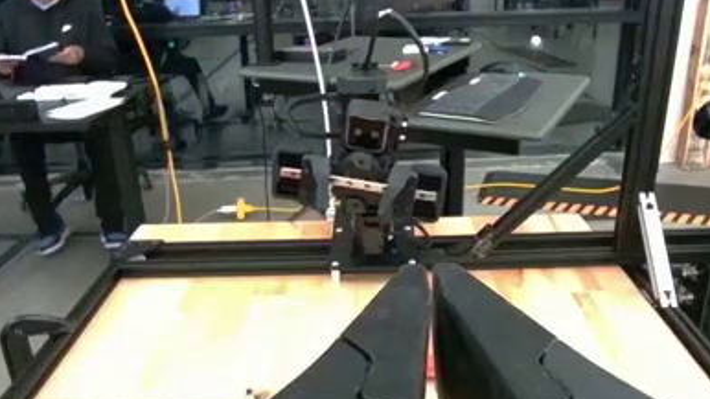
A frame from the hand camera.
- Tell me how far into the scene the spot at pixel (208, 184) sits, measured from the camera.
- 338.7 cm.
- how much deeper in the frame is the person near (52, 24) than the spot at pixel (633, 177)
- About 158.1 cm further away.
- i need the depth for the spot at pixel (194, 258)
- Roughly 89.0 cm.
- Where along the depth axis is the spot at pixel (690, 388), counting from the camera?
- Looks like 61.9 cm.
